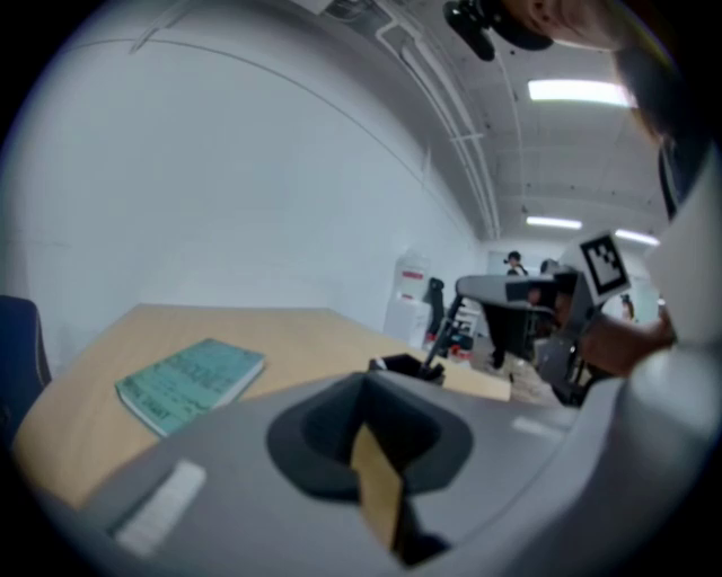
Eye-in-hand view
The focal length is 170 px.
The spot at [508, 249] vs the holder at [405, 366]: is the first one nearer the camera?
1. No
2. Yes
1
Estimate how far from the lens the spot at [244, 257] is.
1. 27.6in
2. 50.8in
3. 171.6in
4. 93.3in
1
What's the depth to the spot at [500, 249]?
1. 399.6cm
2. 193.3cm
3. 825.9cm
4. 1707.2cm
1
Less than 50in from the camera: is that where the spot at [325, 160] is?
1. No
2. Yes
2
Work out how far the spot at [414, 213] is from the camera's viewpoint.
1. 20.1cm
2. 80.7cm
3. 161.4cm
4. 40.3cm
3
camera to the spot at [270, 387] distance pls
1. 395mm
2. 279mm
2
